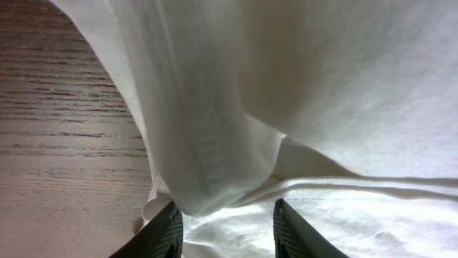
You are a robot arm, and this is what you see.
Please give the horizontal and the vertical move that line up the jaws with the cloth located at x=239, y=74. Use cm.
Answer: 0.4 cm right; 5.5 cm up
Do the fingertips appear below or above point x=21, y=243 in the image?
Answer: Above
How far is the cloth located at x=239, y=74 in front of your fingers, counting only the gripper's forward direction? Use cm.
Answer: About 0.7 cm
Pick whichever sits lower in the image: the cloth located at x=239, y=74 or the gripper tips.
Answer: The gripper tips
